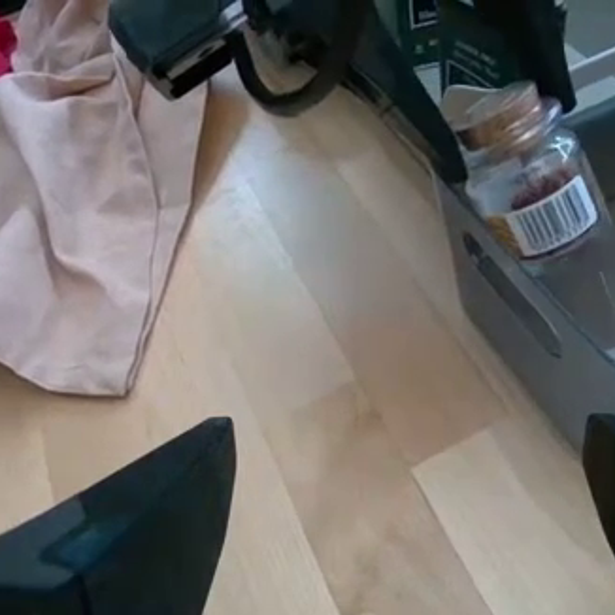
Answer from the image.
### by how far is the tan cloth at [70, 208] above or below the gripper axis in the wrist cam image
0.3 centimetres up

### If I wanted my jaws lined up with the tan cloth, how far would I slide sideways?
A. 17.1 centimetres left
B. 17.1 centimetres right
A.

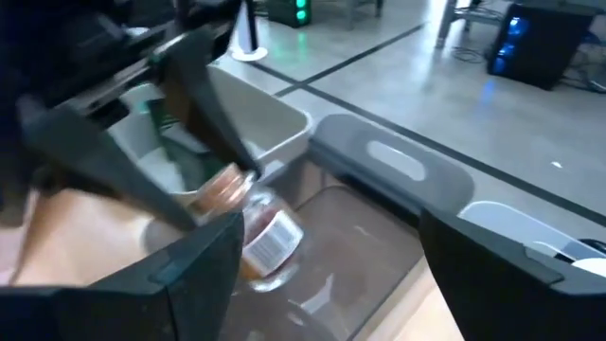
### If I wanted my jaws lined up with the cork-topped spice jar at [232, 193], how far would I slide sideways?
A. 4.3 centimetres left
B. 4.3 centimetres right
A.

